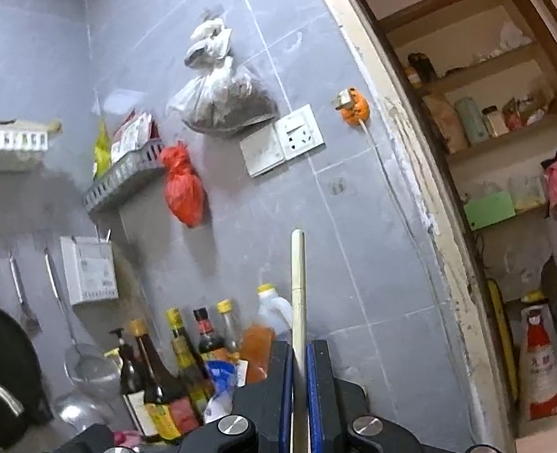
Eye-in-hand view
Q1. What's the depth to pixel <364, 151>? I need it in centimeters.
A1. 65.8 centimeters

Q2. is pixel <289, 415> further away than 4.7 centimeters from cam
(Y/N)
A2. Y

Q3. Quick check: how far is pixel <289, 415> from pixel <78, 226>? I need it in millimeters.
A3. 952 millimeters

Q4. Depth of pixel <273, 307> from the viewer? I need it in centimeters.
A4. 68.5 centimeters

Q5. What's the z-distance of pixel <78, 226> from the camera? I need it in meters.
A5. 0.878 meters

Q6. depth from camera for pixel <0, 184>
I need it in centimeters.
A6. 71.8 centimeters

